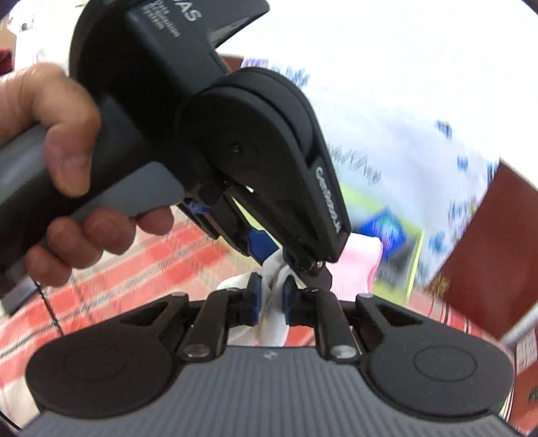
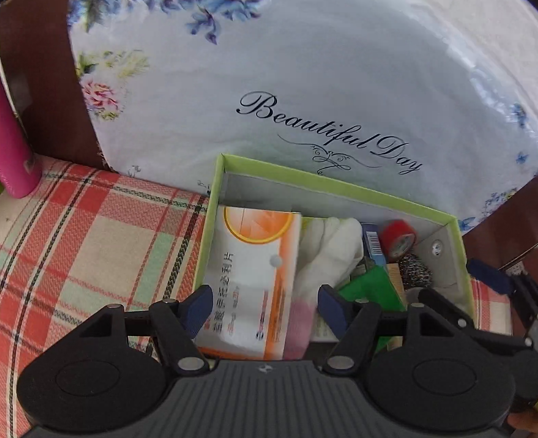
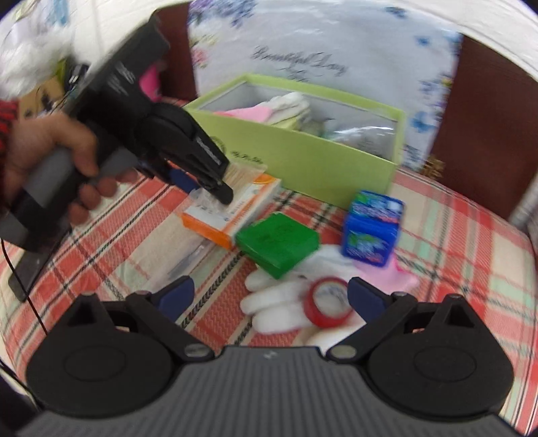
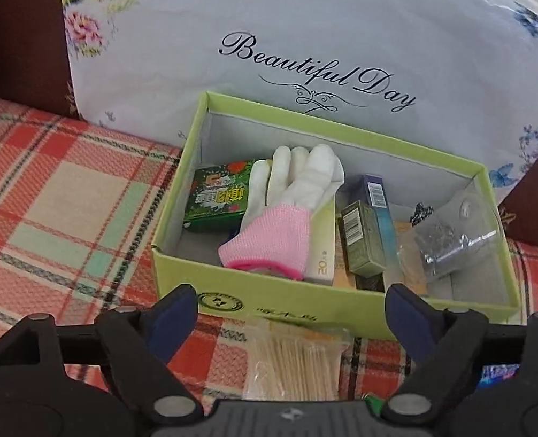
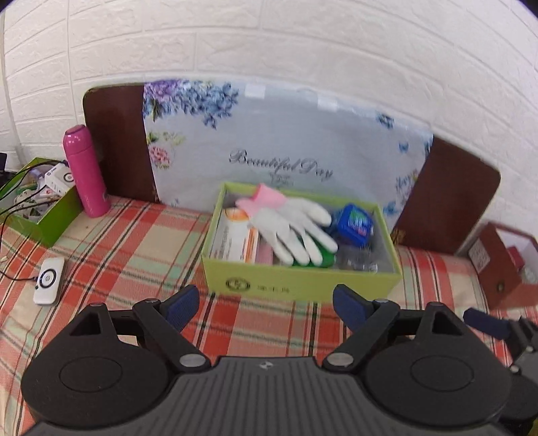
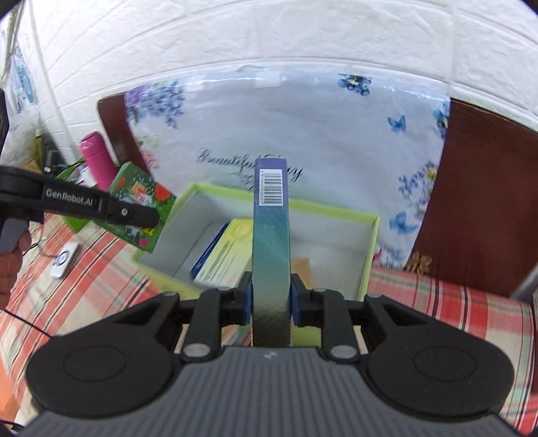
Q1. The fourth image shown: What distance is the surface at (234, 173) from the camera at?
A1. 0.350 m

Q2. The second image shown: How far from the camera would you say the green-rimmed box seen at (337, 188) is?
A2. 0.227 m

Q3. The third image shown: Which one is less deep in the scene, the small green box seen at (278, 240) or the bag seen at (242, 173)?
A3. the small green box

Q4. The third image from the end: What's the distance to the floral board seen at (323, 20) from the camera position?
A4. 0.277 m

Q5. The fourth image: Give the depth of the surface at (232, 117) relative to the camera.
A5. 0.340 m

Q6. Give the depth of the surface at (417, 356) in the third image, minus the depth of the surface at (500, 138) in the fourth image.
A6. -0.281 m

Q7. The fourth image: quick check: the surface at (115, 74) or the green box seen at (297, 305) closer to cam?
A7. the green box seen at (297, 305)

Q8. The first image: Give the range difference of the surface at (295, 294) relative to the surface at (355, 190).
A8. -0.266 m

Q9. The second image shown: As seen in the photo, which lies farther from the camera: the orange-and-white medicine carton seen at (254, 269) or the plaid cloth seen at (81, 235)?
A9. the plaid cloth

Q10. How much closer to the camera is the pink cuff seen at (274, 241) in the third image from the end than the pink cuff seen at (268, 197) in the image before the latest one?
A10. 0.131 m

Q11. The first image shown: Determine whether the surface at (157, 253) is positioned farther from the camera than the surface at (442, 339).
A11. yes

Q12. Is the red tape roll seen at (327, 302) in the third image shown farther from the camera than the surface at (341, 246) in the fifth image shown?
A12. no

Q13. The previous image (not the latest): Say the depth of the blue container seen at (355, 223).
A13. 0.371 m

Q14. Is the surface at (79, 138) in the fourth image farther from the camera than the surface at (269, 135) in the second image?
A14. yes

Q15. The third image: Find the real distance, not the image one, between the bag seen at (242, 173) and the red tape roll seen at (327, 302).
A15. 0.182 m

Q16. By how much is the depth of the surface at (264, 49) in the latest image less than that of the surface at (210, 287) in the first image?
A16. 0.062 m

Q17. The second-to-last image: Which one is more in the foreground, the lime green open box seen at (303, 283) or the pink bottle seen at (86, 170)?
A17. the lime green open box

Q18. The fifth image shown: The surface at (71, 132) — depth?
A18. 0.333 m

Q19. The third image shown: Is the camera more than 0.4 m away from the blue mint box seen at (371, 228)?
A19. no

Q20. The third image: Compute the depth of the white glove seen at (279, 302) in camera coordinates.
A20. 0.219 m

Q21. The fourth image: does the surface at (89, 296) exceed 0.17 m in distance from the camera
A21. yes

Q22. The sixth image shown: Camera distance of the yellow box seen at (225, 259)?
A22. 0.324 m

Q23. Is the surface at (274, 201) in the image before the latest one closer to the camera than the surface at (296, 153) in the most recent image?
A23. no

